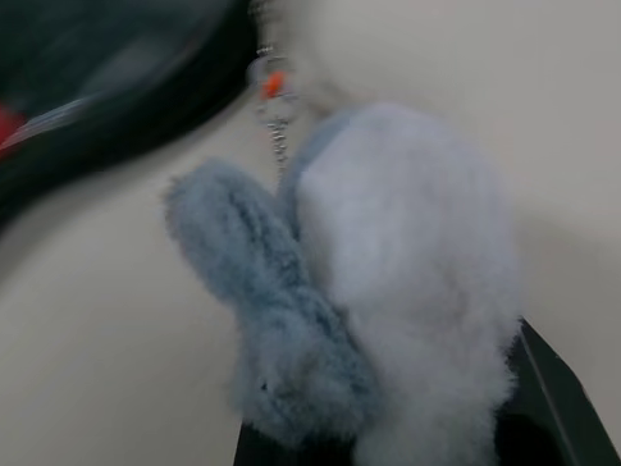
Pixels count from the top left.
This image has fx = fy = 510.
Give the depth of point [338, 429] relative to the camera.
59 mm
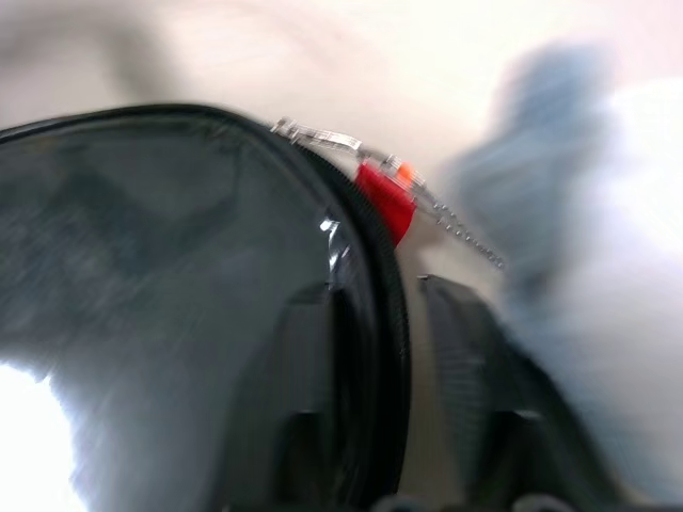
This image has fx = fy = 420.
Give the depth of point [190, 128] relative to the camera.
133 mm
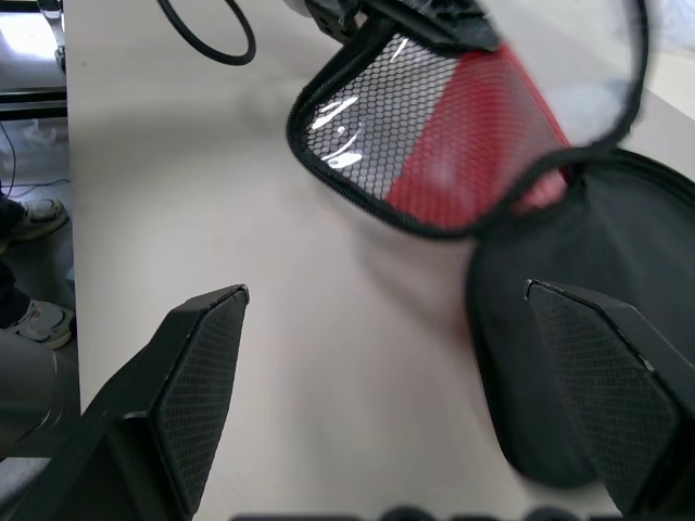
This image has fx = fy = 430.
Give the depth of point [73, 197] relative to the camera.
248 mm
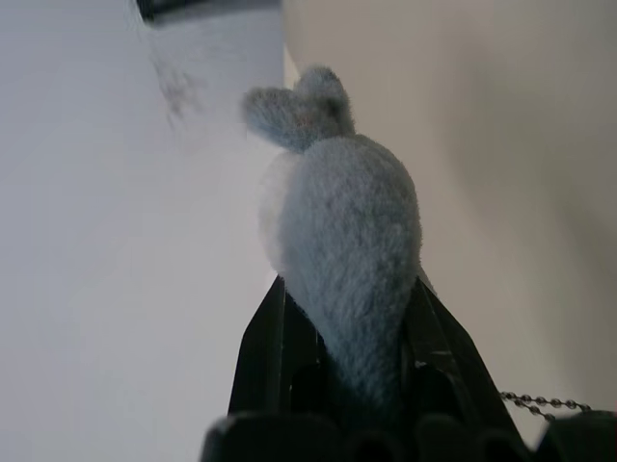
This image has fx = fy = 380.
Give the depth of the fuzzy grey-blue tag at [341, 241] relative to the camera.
60 mm
